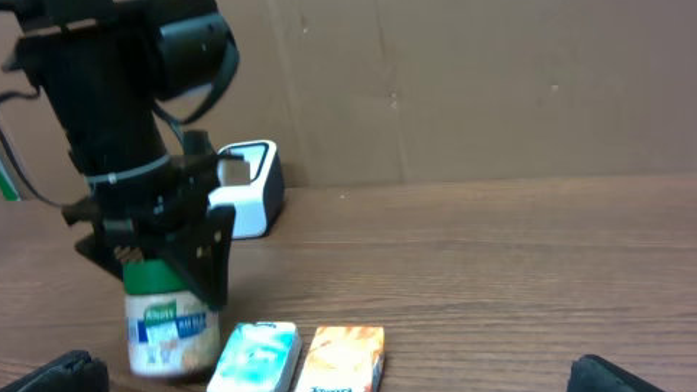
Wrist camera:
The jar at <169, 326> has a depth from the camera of 0.330 m.
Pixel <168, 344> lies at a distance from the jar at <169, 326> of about 0.014 m.
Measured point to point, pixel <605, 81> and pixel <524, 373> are 0.368 m apart.
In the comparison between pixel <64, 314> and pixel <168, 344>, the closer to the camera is pixel <168, 344>.
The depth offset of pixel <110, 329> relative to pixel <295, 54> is -0.172 m.
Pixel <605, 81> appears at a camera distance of 0.529 m.
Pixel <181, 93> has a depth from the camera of 0.327 m.
